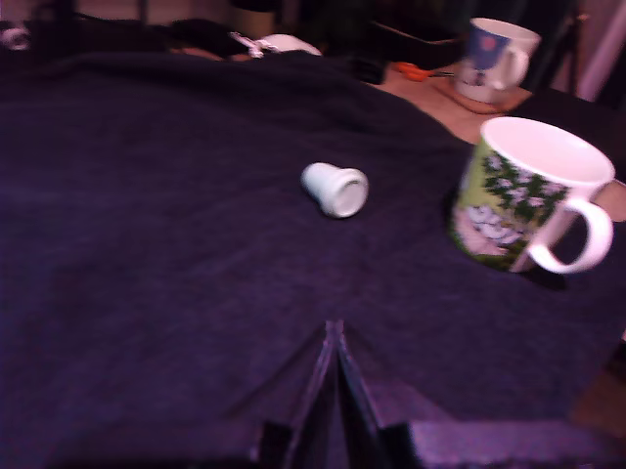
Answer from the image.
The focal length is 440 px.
(1) Give the pixel coordinates of any cup.
Solution: [524, 196]
(2) The spot at [56, 284] is how far from the spot at [158, 280]? No need to be exact.
Solution: About 5 cm, straight-line.
(3) What's the z-distance of the spot at [505, 286] from the camera? No need to be exact.
Solution: About 29 cm.
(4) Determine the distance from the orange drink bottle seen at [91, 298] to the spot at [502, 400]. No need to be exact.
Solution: The camera can't see the orange drink bottle from here.
